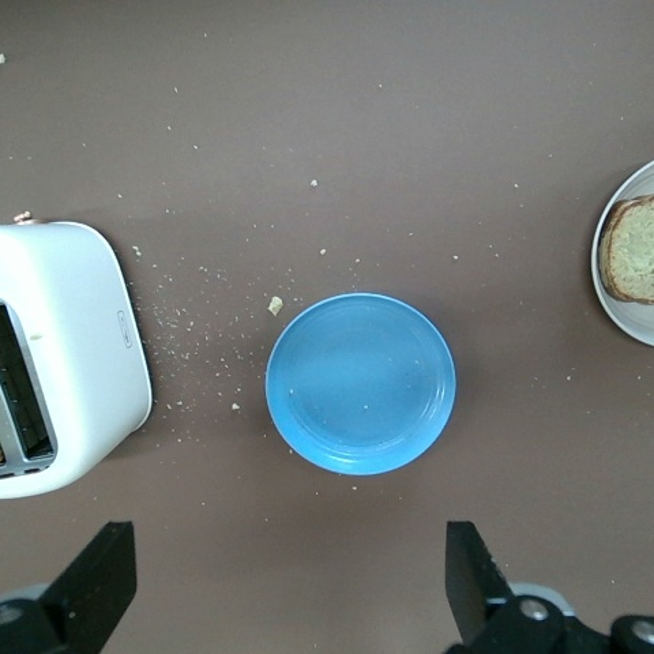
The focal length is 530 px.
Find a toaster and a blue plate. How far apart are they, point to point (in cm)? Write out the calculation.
Toaster: pixel (32, 292), depth ≈ 40.0 cm
Blue plate: pixel (359, 368), depth ≈ 56.2 cm
Offset in the image plane ≈ 26.8 cm
Depth offset = 56.2 - 40.0 = 16.2 cm
Straight-line distance = sqrt(offset in the image plane^2 + depth offset^2) = sqrt(26.8^2 + 16.2^2) = 31.3 cm
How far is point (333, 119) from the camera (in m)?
0.519
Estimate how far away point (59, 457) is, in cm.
42.5
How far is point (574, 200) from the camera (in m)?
0.530
